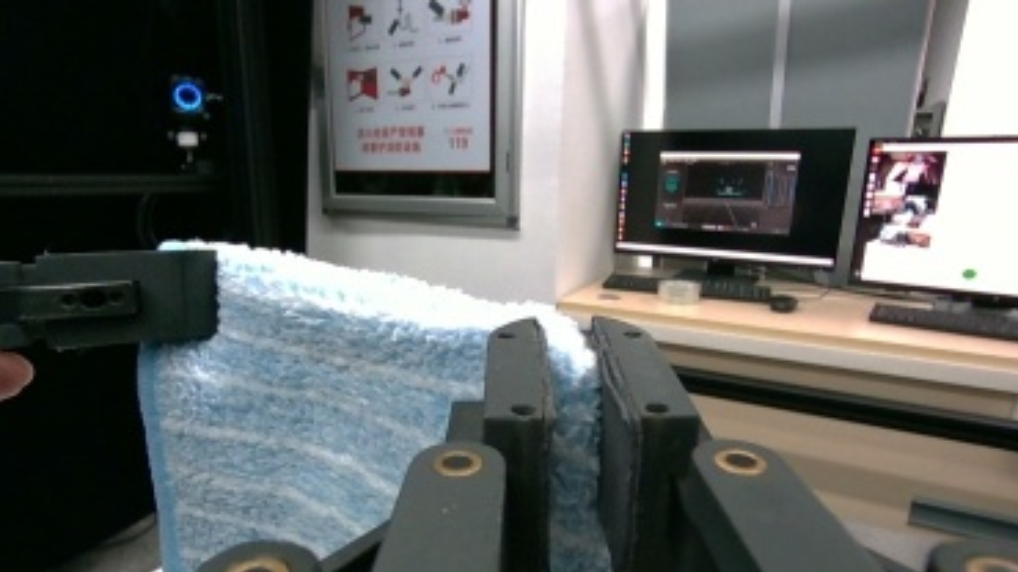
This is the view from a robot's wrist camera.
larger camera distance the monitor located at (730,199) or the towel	monitor
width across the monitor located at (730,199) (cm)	36.3
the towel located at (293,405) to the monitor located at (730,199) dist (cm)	166.6
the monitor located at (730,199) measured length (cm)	59.7
